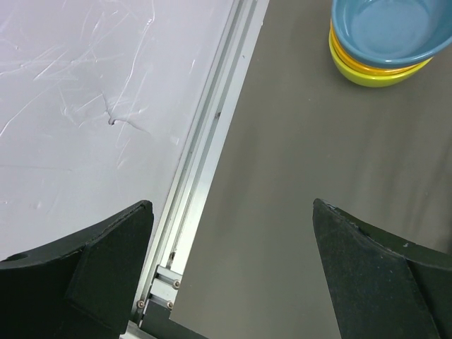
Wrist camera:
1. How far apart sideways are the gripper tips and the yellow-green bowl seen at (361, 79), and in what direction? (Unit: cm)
right by 14.2
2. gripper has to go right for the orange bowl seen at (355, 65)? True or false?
true
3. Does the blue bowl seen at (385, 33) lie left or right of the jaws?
right
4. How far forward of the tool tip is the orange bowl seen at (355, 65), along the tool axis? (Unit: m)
0.181
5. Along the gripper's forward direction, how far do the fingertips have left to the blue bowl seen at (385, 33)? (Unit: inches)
8.4
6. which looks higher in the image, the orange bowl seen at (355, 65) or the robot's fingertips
the orange bowl seen at (355, 65)
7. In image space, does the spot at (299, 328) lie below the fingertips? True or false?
true
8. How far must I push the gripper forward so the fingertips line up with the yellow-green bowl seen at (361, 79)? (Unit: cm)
18.9
